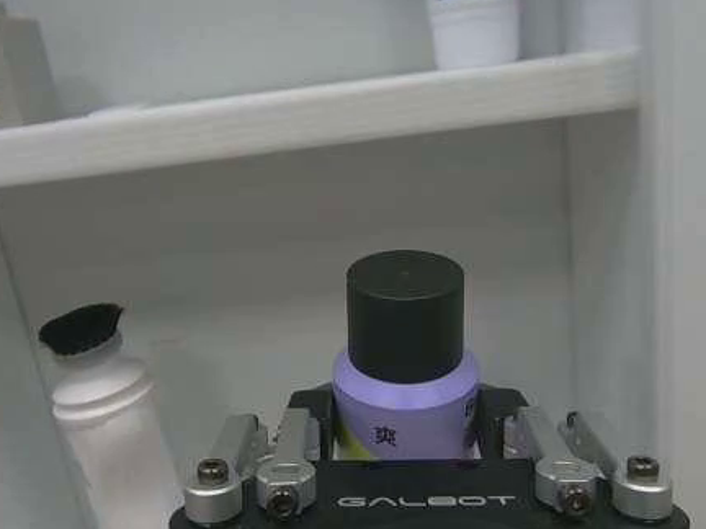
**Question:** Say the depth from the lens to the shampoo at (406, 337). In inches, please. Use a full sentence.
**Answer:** The range from the camera to the shampoo at (406, 337) is 7.1 in.

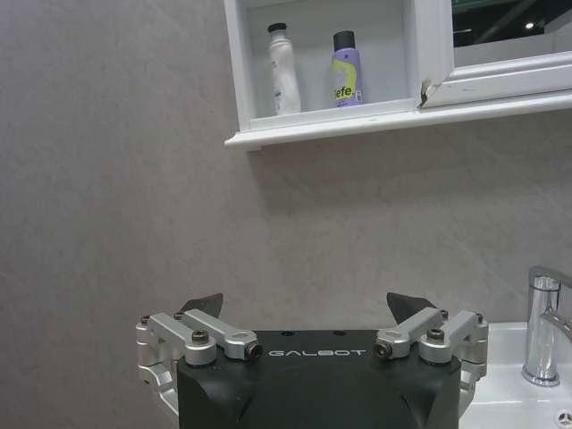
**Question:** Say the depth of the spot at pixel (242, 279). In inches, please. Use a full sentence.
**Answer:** The range from the camera to the spot at pixel (242, 279) is 27.7 in.

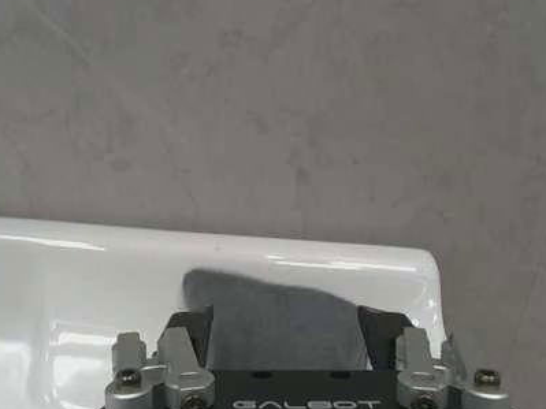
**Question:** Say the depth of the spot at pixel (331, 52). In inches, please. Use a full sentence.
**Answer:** The range from the camera to the spot at pixel (331, 52) is 10.7 in.

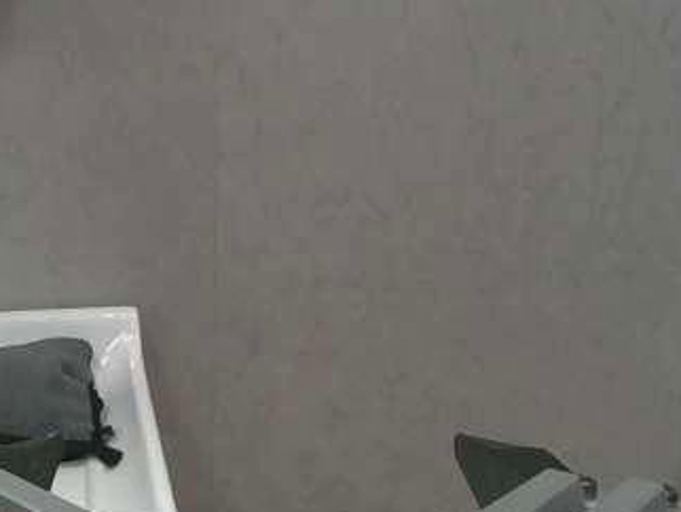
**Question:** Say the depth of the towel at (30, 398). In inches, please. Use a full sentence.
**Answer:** The range from the camera to the towel at (30, 398) is 25.3 in.

